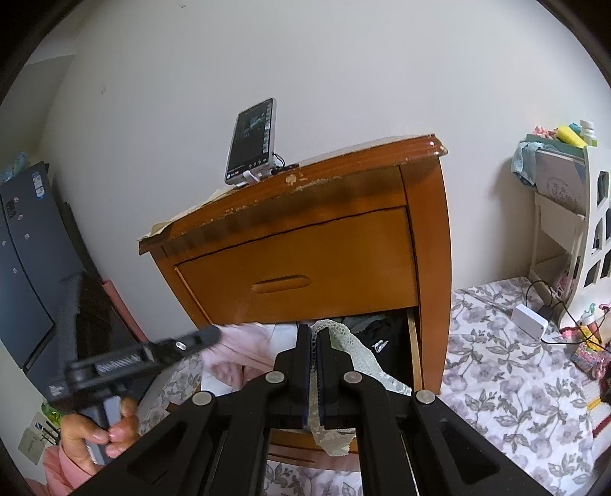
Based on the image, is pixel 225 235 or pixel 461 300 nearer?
pixel 225 235

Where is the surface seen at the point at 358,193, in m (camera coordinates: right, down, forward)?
(0.052, -0.082, 0.242)

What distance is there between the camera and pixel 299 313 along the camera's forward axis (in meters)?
0.36

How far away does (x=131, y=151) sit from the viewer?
650mm

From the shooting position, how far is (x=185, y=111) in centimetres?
55.1

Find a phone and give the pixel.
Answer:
[252,141]

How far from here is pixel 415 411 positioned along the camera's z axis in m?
0.06

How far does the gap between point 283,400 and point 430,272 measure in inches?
9.96

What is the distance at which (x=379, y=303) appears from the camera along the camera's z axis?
31.8 centimetres

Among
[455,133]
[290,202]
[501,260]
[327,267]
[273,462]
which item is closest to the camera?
[290,202]

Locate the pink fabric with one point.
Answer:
(244, 343)

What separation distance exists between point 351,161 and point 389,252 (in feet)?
0.40

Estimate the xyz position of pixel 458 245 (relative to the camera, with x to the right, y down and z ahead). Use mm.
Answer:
(434, -68, 586)

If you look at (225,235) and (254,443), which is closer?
(254,443)

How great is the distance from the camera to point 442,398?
38.5 centimetres

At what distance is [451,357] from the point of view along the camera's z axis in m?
0.46

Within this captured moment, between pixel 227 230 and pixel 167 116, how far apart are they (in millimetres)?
650

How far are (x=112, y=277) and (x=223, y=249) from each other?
4.782ft

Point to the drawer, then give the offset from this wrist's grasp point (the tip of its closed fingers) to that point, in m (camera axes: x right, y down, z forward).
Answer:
[414, 355], offset (0.141, 0.081, 0.151)

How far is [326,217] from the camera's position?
0.27 meters
